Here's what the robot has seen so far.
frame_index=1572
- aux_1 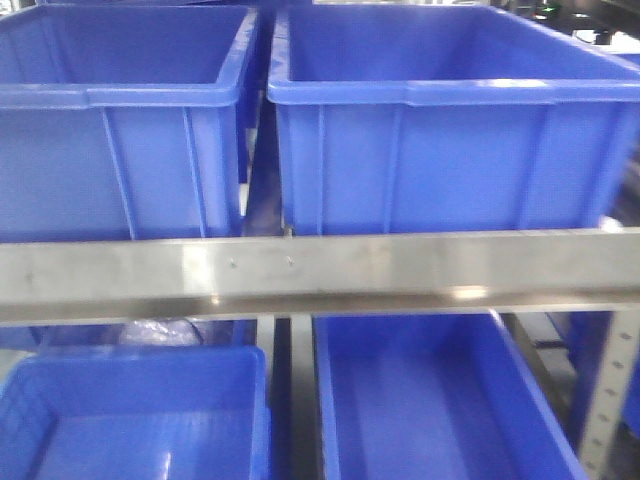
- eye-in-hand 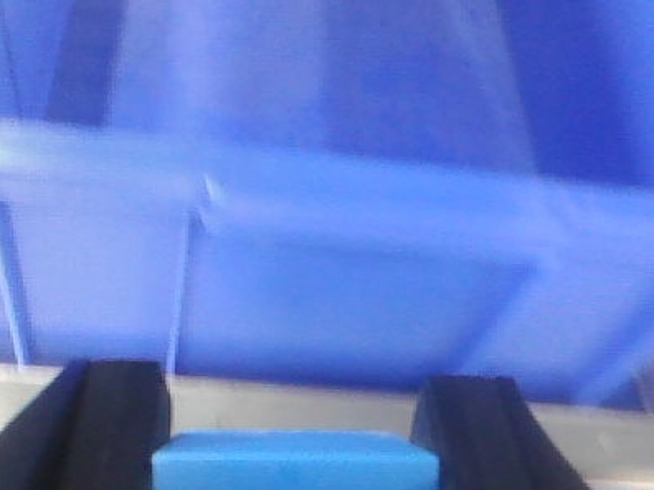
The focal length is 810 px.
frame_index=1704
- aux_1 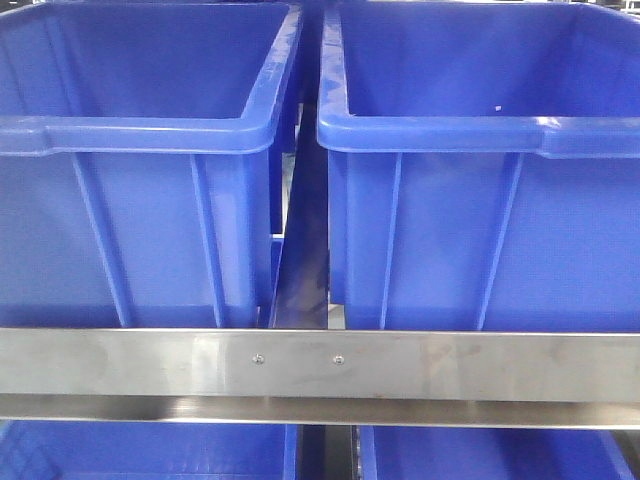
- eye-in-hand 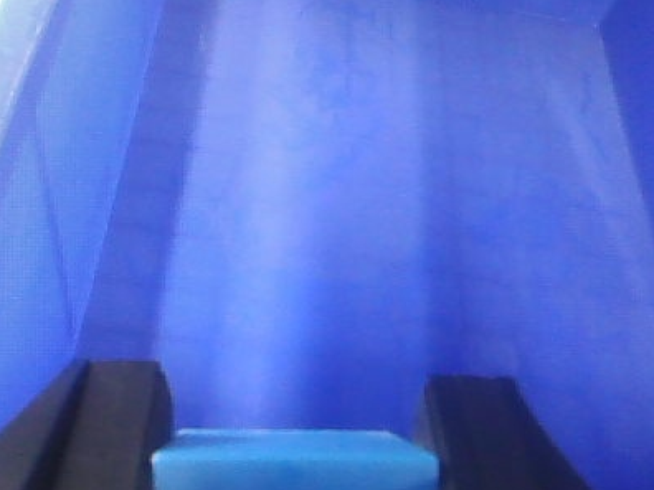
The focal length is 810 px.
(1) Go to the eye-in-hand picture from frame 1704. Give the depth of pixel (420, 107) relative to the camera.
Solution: About 516 millimetres
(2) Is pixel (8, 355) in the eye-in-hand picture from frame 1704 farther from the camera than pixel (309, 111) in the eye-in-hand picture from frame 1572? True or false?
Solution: False
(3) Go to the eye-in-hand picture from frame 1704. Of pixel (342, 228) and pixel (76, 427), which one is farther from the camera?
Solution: Pixel (342, 228)
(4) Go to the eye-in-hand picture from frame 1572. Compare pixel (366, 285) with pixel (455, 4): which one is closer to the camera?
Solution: Pixel (366, 285)
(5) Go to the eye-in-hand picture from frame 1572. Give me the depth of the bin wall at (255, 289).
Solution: About 319 millimetres
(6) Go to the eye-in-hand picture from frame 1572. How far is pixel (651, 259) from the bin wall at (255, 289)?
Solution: About 146 millimetres
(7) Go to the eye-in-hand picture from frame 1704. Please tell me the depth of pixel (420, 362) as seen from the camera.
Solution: About 404 millimetres
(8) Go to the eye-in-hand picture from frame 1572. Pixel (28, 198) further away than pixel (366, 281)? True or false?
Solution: False
